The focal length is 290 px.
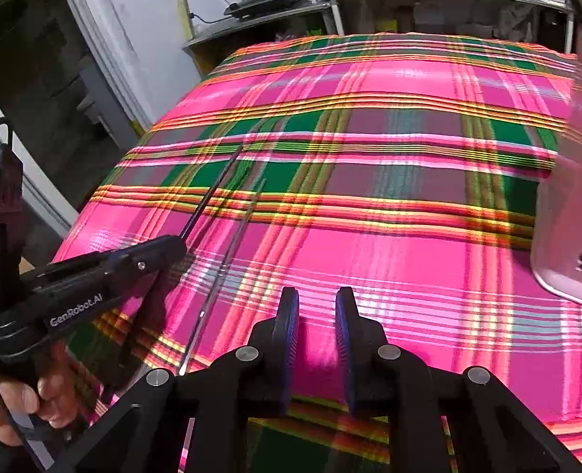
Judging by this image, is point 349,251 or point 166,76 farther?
point 166,76

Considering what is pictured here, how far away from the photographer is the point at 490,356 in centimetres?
11.4

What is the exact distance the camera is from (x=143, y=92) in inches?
42.11

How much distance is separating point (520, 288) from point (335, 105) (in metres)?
0.241

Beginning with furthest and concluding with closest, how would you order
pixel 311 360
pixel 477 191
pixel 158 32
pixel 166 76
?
pixel 166 76 > pixel 158 32 > pixel 477 191 > pixel 311 360

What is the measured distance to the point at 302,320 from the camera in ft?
0.530

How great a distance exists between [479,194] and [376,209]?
76 millimetres

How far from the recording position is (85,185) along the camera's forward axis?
2059mm

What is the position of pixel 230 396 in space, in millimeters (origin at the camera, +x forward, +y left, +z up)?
(63, 15, -39)

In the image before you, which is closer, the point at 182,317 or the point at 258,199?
the point at 182,317

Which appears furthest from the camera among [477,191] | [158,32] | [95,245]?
[158,32]

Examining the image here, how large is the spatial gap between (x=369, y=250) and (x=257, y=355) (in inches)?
4.53

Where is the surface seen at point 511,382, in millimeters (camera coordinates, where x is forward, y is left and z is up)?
(101, -106, -75)

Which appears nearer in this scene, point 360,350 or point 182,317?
point 360,350

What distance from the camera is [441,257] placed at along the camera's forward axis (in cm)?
15.5

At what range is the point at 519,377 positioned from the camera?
3.95 inches

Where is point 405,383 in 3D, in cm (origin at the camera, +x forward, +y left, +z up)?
(6.5, -2.9, -3.9)

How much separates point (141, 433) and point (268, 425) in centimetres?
10.1

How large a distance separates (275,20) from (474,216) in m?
1.191

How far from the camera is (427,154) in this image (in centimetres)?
20.6

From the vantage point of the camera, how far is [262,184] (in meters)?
0.243

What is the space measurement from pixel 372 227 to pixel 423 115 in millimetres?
134

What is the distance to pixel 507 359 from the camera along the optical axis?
10.9 cm
